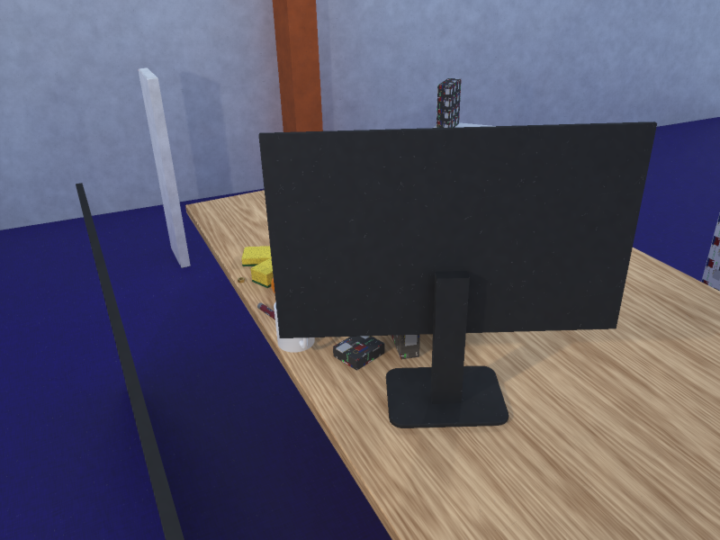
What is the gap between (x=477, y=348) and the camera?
1365 millimetres

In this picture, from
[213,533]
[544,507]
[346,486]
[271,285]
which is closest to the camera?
[544,507]

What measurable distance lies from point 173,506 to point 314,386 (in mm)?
454

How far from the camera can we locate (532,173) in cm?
101.0

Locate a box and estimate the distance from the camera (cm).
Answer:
[358,351], 132.1 cm

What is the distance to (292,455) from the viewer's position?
1981mm

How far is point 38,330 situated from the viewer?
263.9 centimetres

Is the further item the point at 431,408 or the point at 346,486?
the point at 346,486

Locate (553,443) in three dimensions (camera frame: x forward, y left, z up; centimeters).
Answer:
(111.4, -33.9, -30.3)

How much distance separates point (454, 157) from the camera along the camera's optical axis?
3.264 feet

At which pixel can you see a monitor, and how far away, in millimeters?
(452, 243), 1067 millimeters

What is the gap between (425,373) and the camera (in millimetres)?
1280

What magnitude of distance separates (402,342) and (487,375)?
0.599ft

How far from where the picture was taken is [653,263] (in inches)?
66.19

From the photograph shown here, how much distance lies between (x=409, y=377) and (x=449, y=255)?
311 mm

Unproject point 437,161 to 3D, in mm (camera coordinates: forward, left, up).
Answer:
(998, -122, 170)

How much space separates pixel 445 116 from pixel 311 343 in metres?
1.799

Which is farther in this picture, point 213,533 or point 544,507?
point 213,533

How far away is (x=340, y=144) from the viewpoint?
3.225 feet
